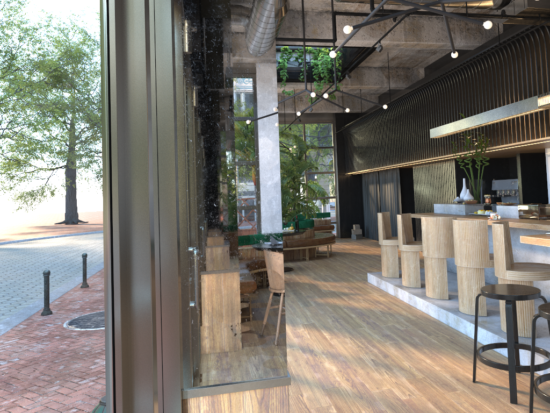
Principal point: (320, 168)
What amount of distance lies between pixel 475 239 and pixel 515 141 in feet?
8.46

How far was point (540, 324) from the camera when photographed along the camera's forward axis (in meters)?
4.48

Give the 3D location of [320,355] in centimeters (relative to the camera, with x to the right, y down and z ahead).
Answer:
(1, 169, 431)

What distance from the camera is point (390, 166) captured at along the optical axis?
11.6 meters

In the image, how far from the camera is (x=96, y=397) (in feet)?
2.43

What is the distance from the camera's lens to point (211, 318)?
1.74 m

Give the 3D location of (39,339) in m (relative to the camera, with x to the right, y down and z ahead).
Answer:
(-0.30, 0.18, 0.51)

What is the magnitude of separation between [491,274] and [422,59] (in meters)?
6.10

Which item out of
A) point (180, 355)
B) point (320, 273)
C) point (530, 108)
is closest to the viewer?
point (180, 355)

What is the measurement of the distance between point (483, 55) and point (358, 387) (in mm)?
4929

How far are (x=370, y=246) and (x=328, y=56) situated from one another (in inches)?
204

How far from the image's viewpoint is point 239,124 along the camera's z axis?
181 centimetres

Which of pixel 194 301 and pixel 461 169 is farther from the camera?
pixel 461 169

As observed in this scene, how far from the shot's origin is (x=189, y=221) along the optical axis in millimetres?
1743

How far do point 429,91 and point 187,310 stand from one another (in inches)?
327

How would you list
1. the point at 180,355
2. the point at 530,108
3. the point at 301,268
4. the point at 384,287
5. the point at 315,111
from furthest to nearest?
the point at 315,111
the point at 301,268
the point at 384,287
the point at 530,108
the point at 180,355

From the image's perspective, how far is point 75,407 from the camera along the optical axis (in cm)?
63

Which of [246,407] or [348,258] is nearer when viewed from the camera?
[246,407]

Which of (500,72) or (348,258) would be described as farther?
(348,258)

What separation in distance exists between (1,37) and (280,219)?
1425mm

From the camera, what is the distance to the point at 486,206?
6468mm

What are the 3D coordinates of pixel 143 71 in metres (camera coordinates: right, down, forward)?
(-0.36, -0.20, 0.98)

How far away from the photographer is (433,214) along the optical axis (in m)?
7.44
